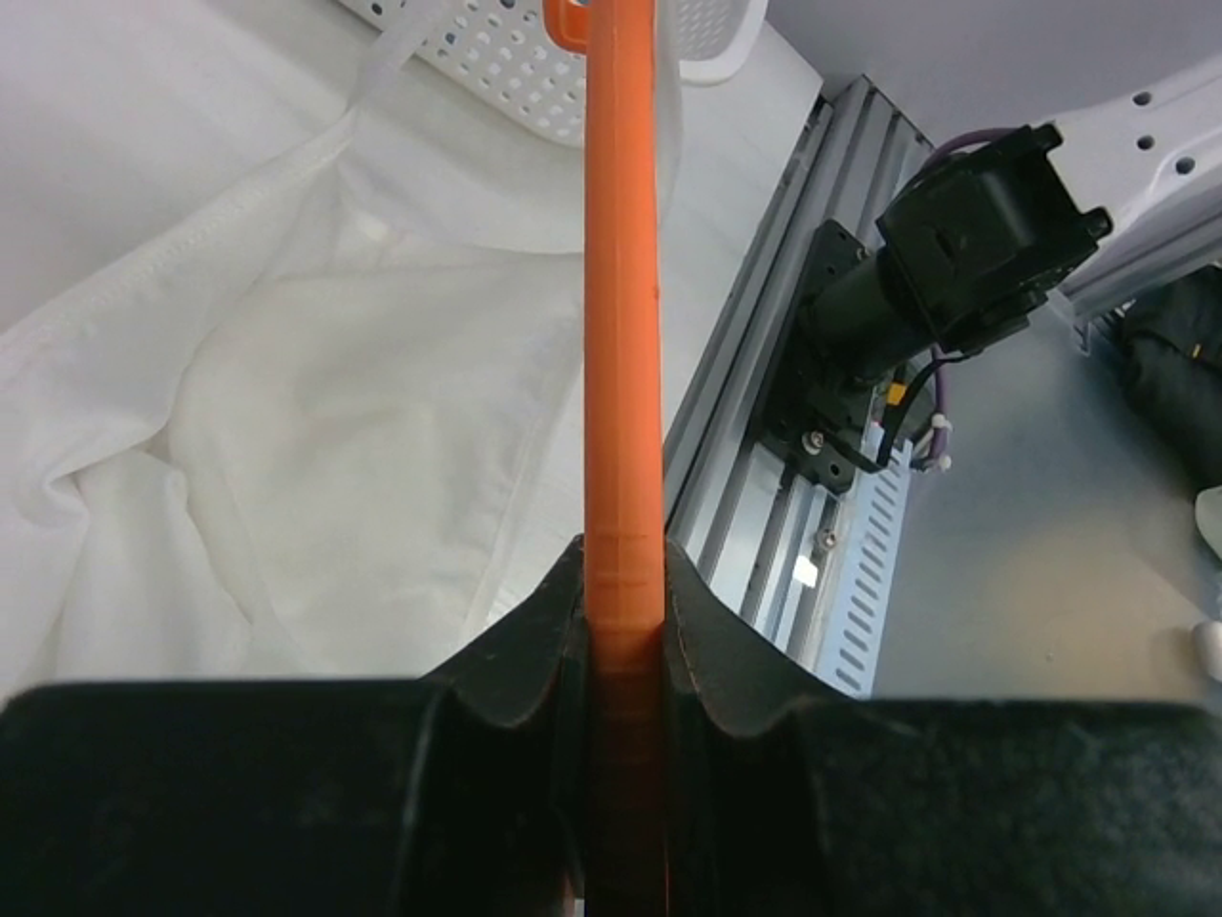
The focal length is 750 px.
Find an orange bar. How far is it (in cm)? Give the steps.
Location: (625, 593)
Endpoints: (584, 458), (660, 458)
Size in pixels = 660 - 584 = 76 px
Actual size ~ 1.0 cm
Depth = focal length * actual size / size in pixels = 750 * 1.0 / 76 = 9.9 cm
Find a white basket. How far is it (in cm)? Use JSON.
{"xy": [493, 46], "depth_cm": 33.7}
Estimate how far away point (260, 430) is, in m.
0.244
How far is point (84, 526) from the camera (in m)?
0.179
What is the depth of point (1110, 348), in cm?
70.5
